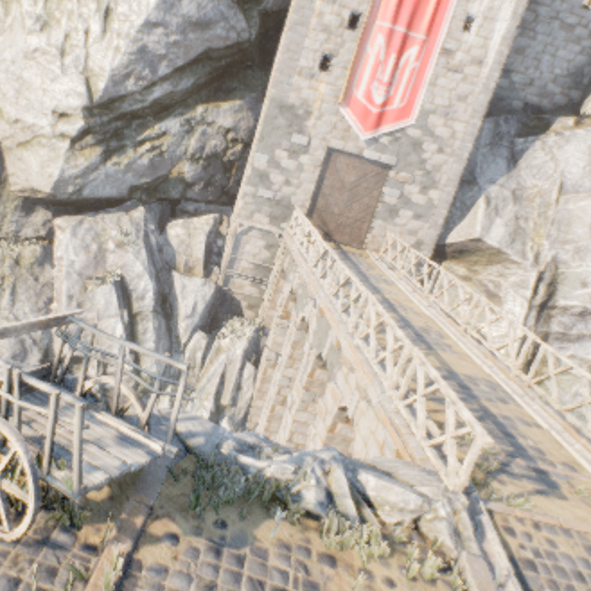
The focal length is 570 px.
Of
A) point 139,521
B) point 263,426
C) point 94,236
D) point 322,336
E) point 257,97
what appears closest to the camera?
point 139,521

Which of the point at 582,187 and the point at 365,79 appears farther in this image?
the point at 582,187

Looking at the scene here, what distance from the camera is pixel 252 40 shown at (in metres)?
24.5

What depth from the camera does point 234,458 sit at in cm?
799

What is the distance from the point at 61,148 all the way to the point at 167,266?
6.85 meters

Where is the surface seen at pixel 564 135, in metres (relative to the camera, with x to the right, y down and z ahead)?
(11.93, -7.33, 27.72)

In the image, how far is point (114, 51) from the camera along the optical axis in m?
21.9

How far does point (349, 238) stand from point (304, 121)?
18.5ft

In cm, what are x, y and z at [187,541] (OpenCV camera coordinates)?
(-121, 268, 634)

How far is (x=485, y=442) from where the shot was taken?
8144mm

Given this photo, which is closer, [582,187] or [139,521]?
[139,521]

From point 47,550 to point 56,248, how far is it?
20386 millimetres

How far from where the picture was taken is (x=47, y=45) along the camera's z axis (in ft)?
73.0

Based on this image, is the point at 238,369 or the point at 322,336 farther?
the point at 238,369

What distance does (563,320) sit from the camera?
2635cm

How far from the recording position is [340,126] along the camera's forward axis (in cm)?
2478

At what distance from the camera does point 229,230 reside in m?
26.8

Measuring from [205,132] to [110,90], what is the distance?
4.62 m

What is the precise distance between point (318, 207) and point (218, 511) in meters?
20.3

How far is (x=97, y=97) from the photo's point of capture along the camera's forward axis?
22.0 metres

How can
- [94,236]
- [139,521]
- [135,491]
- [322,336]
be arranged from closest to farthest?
[139,521] → [135,491] → [322,336] → [94,236]

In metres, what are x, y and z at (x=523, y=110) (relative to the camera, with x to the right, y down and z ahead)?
(10.66, -8.94, 28.94)

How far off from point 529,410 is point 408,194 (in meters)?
14.5
